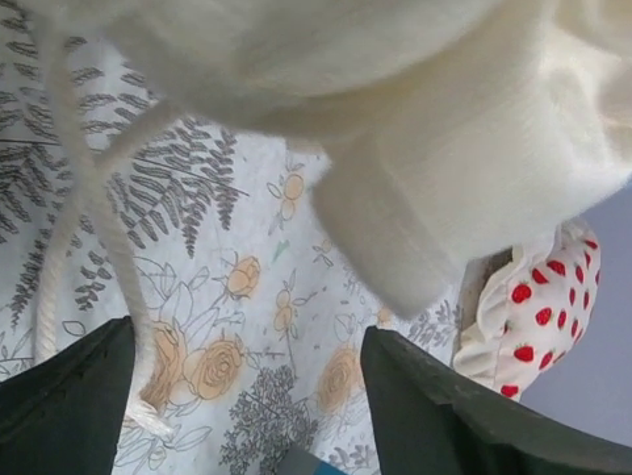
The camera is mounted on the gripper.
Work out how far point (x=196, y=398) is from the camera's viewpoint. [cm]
It's 22.2 centimeters away.
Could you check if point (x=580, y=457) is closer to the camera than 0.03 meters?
No
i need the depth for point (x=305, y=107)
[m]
I'd say 0.062 meters.
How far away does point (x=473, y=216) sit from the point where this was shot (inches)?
Approximately 2.8 inches.
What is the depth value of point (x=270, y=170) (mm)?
The depth is 227 millimeters.
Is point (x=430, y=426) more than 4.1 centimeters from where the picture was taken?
Yes
